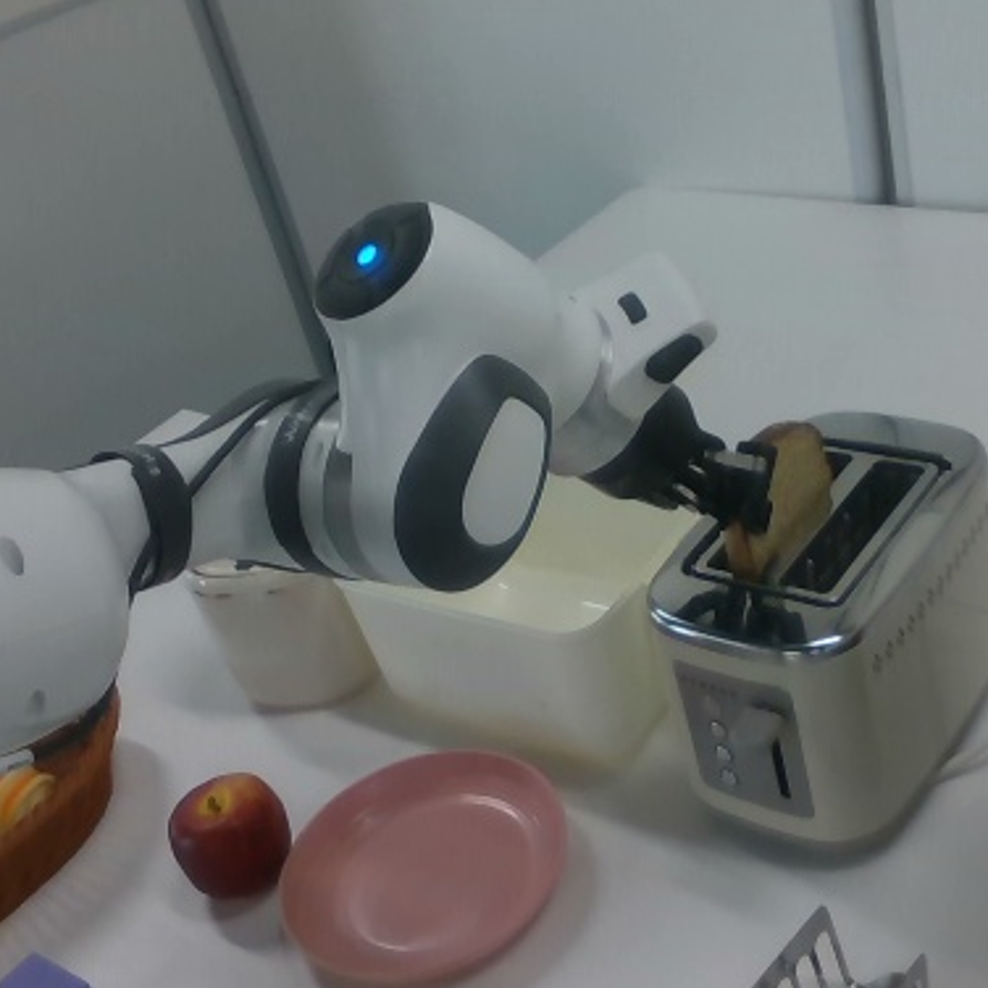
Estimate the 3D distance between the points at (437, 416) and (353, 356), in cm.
4.8
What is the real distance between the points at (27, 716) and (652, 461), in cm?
39.4
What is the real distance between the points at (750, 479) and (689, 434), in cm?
4.6
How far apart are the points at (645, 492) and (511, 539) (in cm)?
15.1
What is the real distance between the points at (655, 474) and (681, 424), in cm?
3.1
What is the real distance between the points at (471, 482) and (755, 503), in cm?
25.6
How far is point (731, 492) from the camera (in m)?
0.960
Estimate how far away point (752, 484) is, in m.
0.899
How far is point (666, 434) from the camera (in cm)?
87.0
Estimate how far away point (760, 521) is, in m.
0.990
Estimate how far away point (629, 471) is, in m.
0.869
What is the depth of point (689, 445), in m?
0.886
